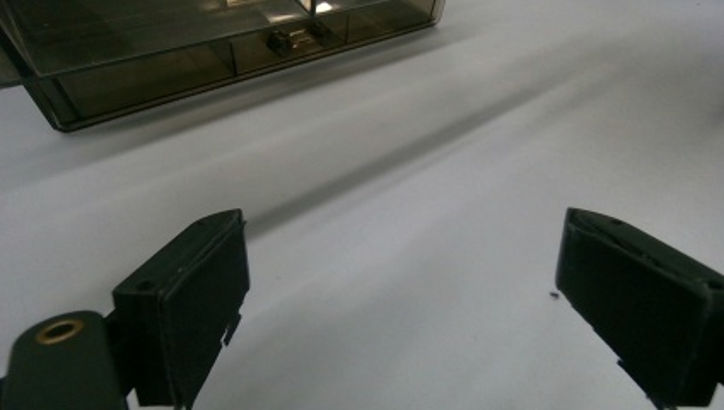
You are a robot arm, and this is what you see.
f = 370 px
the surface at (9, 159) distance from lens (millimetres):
152
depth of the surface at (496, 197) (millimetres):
172
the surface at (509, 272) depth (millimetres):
148
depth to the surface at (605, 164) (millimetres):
197
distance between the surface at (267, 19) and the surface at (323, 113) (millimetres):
52
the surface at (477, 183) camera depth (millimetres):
176
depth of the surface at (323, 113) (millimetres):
194
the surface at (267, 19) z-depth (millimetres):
180
